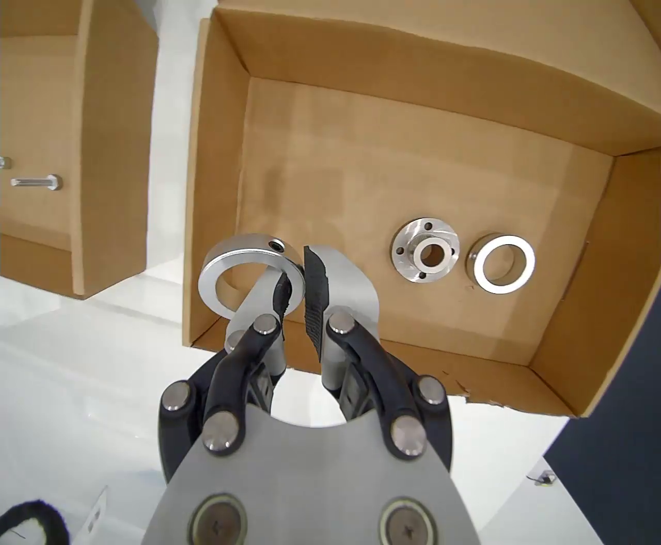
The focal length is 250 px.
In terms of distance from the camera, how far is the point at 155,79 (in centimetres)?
19.9

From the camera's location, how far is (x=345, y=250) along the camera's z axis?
0.217 m

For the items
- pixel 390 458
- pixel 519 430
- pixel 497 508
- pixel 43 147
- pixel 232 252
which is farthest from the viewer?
pixel 497 508

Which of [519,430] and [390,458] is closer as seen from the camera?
[390,458]

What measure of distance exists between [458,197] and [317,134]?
126 millimetres

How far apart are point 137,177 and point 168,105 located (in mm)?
67

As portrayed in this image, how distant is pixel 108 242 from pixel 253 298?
6.82 inches

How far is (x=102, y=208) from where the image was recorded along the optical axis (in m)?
0.185

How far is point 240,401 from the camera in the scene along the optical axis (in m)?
0.064

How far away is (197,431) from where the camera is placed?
0.065 metres

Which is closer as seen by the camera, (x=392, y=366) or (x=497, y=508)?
(x=392, y=366)

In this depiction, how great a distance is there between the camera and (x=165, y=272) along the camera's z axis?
0.243 m

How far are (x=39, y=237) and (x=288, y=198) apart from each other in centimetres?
26.3

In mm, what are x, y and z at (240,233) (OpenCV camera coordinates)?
(-67, -27, 221)

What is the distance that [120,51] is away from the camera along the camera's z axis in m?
0.164

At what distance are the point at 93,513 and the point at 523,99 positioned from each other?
2.375ft

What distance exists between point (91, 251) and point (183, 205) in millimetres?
77

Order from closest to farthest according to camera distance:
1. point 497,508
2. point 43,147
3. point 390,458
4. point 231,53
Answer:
1. point 390,458
2. point 231,53
3. point 43,147
4. point 497,508

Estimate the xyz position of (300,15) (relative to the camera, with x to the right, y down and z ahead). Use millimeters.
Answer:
(-7, -132, 123)

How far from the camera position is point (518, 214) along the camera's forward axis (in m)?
0.196

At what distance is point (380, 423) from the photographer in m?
0.061

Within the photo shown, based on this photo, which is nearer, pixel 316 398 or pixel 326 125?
pixel 326 125

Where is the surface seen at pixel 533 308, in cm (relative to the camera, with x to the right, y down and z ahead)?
(20.4, 4.1, 21.5)
